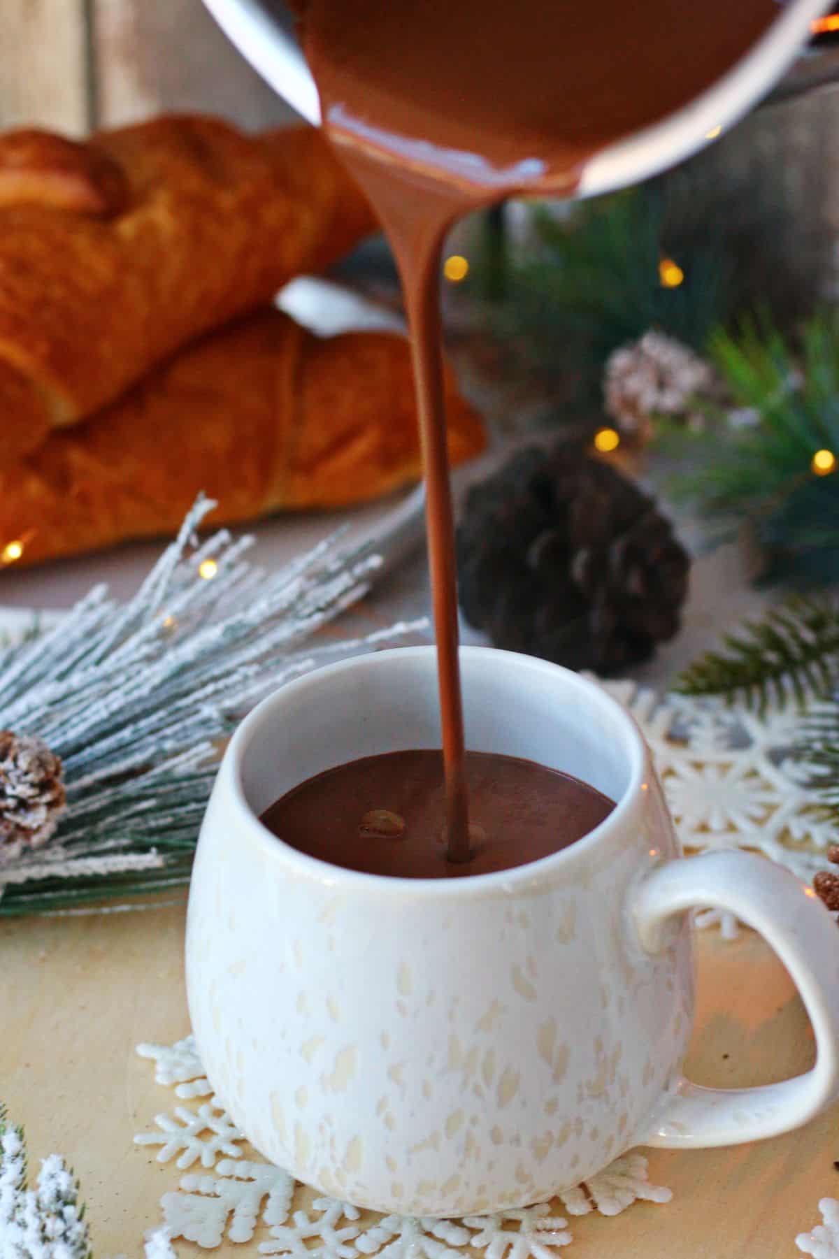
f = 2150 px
- Please tell me the depth of the mug rim as seen from the camera. Report lengths in centimeters.
- The mug rim sits about 38.2 centimetres away.
- Please tell me the depth of the brown pine cone at (568,562) as seen from the camera. Report lengths in centimeters.
- The brown pine cone at (568,562) sits about 60.7 centimetres away.
- Please tell me the depth of the frosted pine cone at (655,384) as seen from the camera. Report lengths in centimeters.
- The frosted pine cone at (655,384) sits about 72.9 centimetres away.
